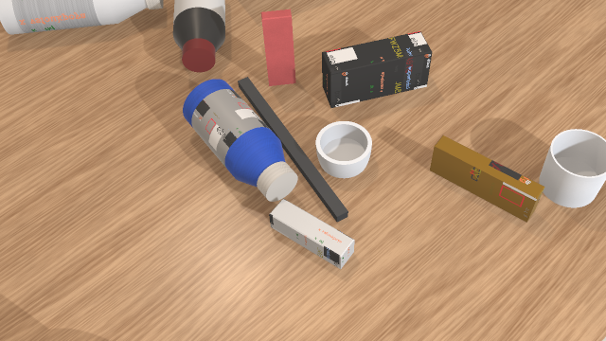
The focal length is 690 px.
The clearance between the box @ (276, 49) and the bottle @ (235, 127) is 40 millimetres.
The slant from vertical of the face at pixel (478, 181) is 0 degrees.
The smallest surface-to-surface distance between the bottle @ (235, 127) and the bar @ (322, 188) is 11 millimetres.
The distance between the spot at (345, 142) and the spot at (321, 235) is 103 millimetres.
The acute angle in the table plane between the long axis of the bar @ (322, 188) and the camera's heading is 27 degrees.
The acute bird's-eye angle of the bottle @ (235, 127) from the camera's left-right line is 54 degrees.
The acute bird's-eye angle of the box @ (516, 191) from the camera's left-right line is 37 degrees.
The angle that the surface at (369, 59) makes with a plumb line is 89 degrees.
